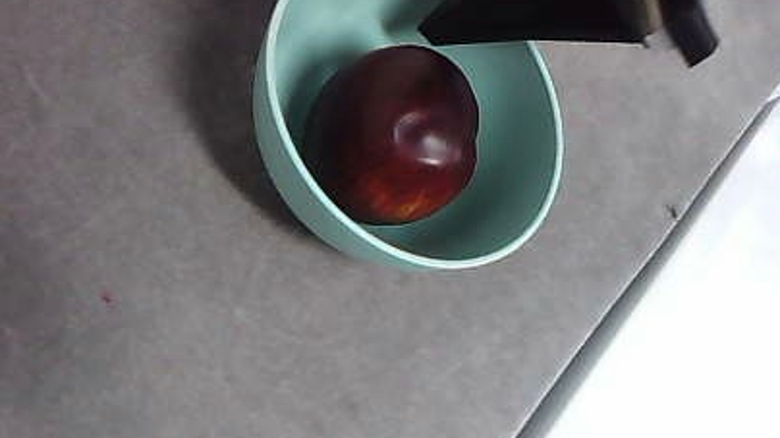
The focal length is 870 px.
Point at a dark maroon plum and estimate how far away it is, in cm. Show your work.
Pixel: (389, 151)
Edge pixels: (348, 65), (442, 205)
Apparent size = √((442 - 348)² + (205 - 65)²) = 169 px
Actual size ≈ 5.8 cm
Distance = focal length · actual size / apparent size = 870 · 5.8 / 169 = 29.9 cm
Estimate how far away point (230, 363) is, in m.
0.307
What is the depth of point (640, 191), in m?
0.432
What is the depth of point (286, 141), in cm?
27.4
